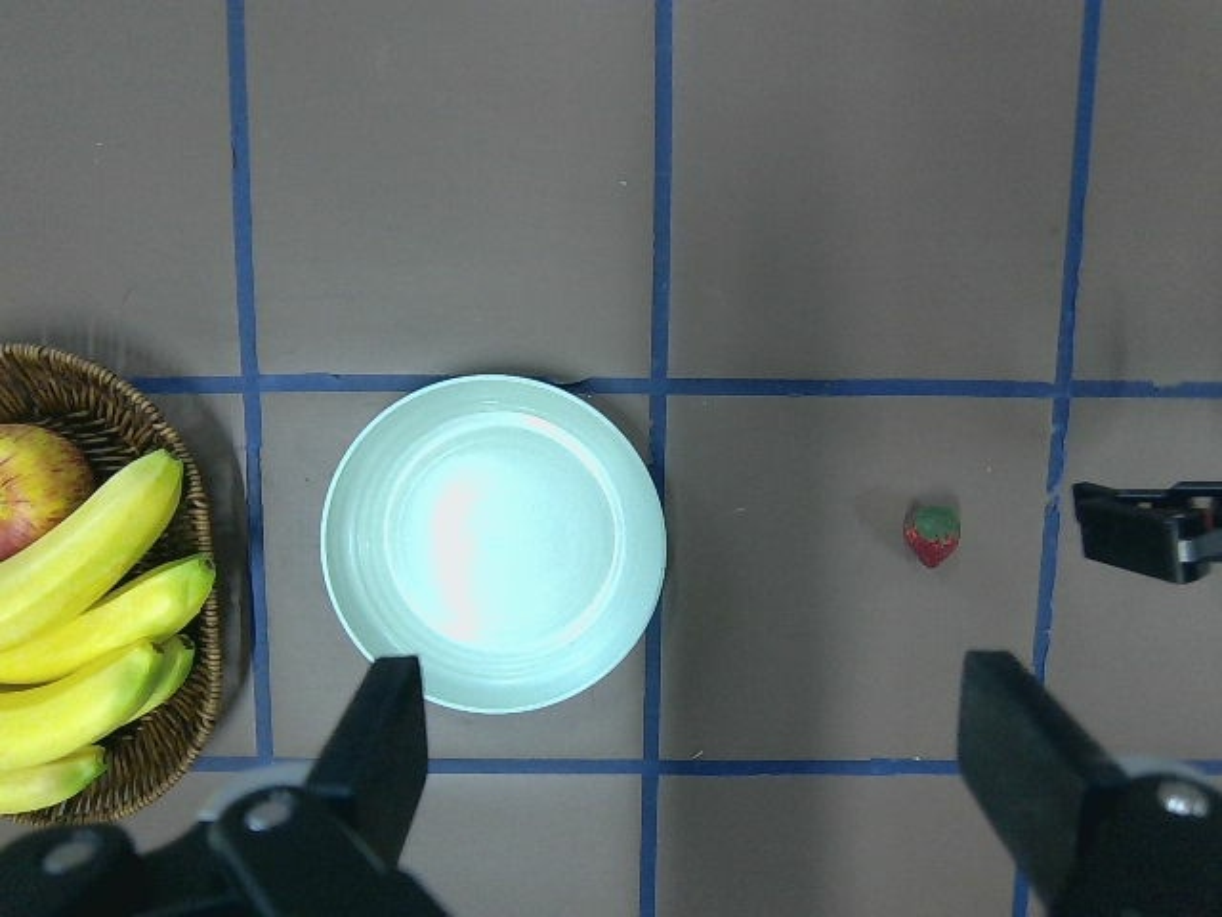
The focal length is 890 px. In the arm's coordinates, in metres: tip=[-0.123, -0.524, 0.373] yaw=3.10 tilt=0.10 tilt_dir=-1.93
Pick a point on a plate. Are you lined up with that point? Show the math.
Plate: pixel (491, 539)
Going straight down, the gripper lands at: (641, 458)
Offset right in the picture: about -0.089 m
Offset up in the picture: about -0.049 m
Picture right, in the arm's axes = (cos(yaw), sin(yaw)) = (cos(3.10), sin(3.10)) = (-0.999, 0.042)
Picture up, in the arm's axes = (-sin(yaw), cos(yaw)) = (-0.042, -0.999)
Move = offset right * picture right + offset up * picture up = -0.089 * (-0.999, 0.042) + (-0.049) * (-0.042, -0.999) = (0.091, 0.045) m
Goal = tip + move = (-0.123, -0.524) + (0.091, 0.045) = (-0.032, -0.479) m
Length of the move = sqrt(0.091^2 + 0.045^2) = 0.102 m
Lined up (within 0.02 m)? 0.102 >= 0.02, so no
